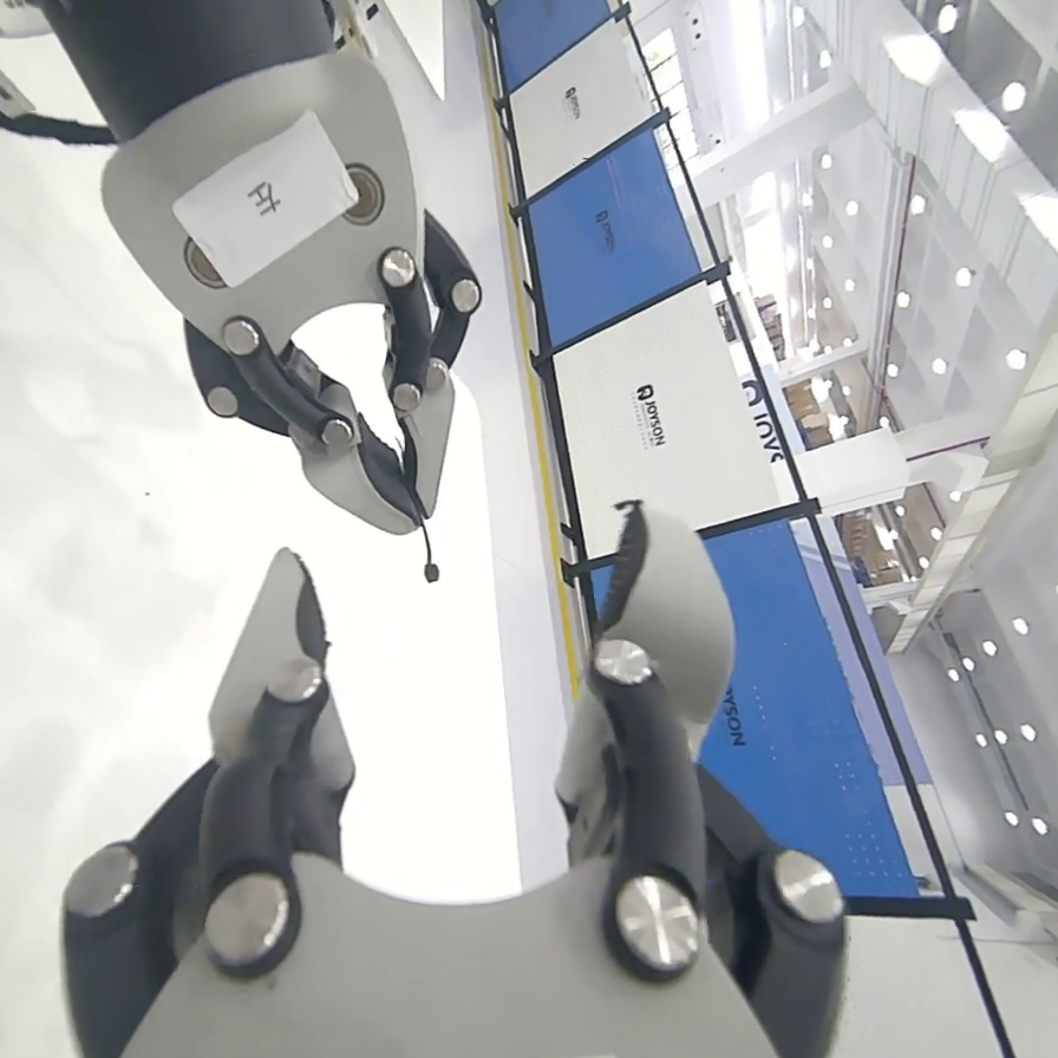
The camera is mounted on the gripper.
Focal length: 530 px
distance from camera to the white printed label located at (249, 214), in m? Looks like 0.122 m.
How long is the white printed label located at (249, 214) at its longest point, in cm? That's around 3.9 cm.
